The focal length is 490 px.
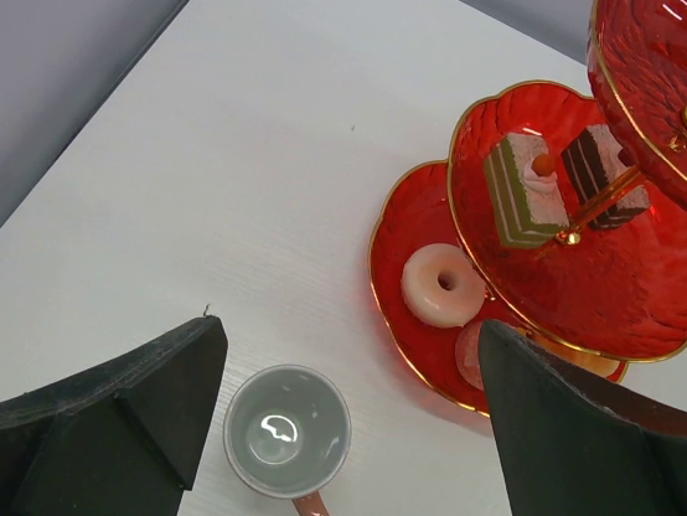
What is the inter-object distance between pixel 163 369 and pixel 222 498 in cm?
25.5

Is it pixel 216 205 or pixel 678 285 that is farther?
pixel 216 205

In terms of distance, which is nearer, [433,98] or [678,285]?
[678,285]

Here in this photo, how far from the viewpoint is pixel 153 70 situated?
44.8 cm

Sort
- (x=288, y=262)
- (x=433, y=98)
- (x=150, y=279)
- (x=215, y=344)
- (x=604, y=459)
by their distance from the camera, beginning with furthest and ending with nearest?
(x=433, y=98) → (x=288, y=262) → (x=150, y=279) → (x=215, y=344) → (x=604, y=459)

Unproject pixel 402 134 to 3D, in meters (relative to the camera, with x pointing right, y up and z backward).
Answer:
(0.058, 0.120, -0.476)

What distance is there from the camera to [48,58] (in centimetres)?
39.9

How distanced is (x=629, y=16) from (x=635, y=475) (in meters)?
0.229

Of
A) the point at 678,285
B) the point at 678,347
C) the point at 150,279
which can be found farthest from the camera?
the point at 150,279

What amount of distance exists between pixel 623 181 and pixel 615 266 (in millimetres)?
67

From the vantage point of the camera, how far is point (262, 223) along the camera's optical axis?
40.7 centimetres

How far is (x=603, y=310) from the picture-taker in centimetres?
29.1

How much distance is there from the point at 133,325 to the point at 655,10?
0.366m

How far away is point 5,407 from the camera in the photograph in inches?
3.18

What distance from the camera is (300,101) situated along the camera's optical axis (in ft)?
1.534

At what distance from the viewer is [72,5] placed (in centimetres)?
40.7

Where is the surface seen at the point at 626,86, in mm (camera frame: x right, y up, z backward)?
(117, 71, -196)

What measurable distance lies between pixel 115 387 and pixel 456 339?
1.095ft

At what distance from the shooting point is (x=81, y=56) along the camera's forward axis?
0.424m

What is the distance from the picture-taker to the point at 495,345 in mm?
129

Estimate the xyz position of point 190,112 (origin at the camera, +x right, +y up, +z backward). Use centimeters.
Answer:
(-13.5, 12.8, -43.8)

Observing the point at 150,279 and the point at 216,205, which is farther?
the point at 216,205

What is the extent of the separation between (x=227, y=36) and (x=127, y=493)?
0.475m
